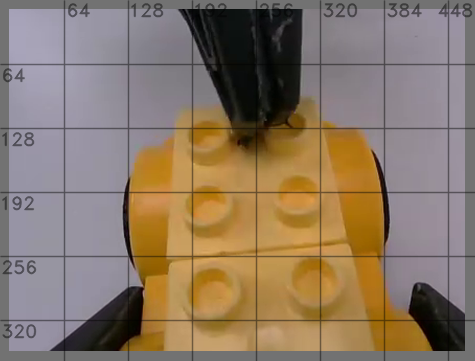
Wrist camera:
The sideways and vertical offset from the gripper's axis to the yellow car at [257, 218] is 0.005 metres to the left and 0.029 metres up.
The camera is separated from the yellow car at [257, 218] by 0.078 metres.
